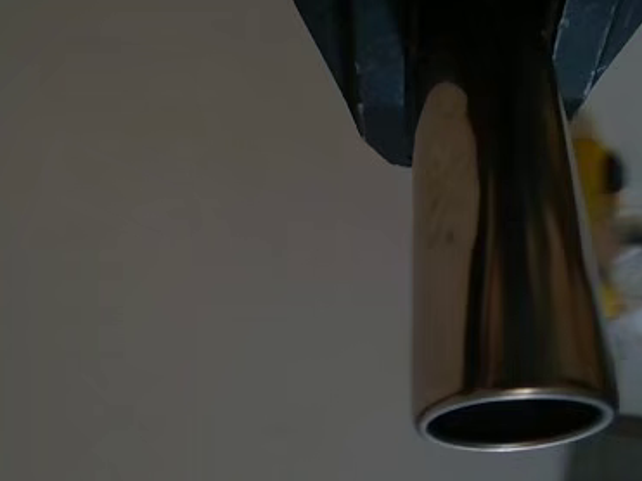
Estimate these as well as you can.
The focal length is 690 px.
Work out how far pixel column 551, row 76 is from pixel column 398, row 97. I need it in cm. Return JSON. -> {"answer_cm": 1.9}
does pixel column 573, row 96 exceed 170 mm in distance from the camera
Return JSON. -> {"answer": false}
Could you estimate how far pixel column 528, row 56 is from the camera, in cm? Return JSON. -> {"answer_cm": 6.7}
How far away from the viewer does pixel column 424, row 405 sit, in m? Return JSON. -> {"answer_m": 0.068}
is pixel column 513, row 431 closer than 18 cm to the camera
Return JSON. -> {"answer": true}
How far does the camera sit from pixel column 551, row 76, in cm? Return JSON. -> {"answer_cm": 6.7}
